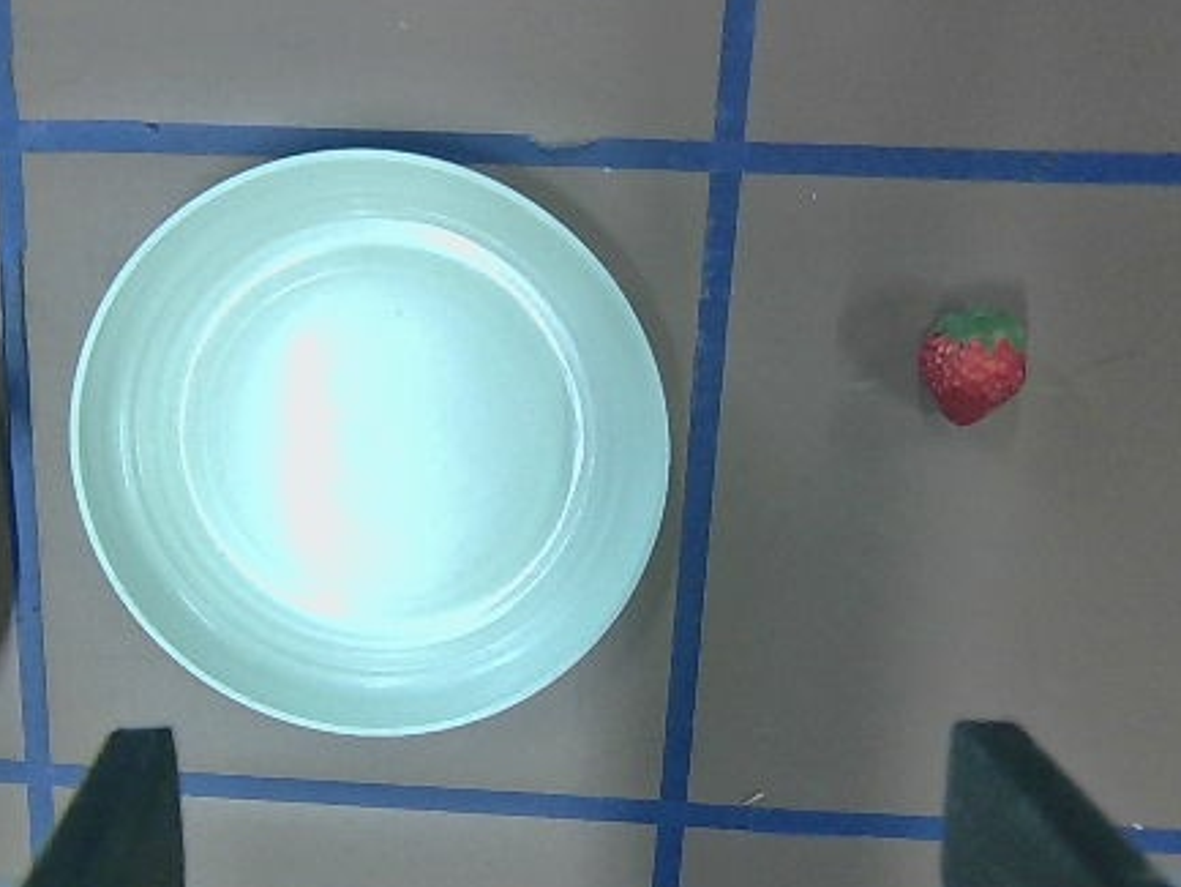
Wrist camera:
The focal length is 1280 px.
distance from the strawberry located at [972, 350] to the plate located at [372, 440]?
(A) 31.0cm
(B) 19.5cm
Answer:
(B)
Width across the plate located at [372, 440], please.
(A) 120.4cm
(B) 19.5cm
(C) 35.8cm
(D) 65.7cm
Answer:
(B)
